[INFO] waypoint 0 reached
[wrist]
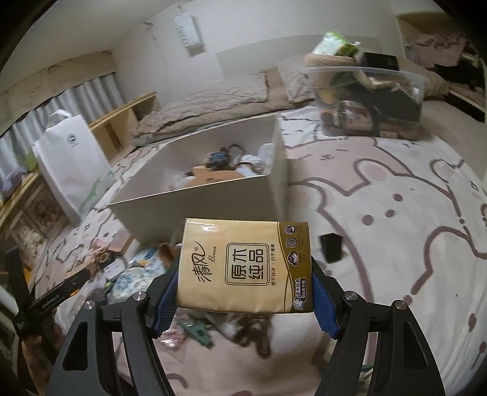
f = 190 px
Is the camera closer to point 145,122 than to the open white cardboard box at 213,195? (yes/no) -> No.
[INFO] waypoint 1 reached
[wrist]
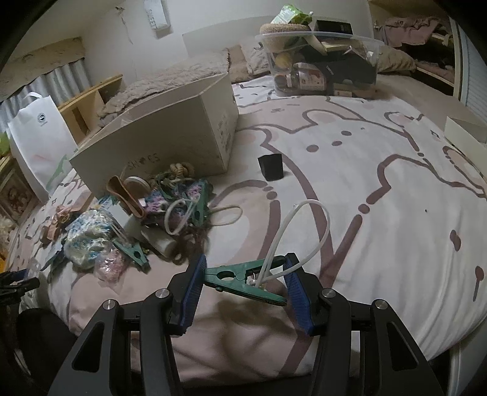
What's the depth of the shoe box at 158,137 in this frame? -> 218 mm.
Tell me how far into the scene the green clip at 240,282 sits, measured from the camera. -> 101 mm.
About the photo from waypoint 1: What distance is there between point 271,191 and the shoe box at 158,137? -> 164 mm.
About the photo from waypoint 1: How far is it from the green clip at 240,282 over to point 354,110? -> 441 mm.
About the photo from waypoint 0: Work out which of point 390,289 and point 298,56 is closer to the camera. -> Point 390,289.
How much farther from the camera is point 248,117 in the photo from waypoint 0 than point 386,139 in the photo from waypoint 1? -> 589 mm.
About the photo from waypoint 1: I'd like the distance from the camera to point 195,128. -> 212 mm.
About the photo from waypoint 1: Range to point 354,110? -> 338 mm.
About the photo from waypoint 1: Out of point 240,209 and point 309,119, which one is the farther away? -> Point 309,119.
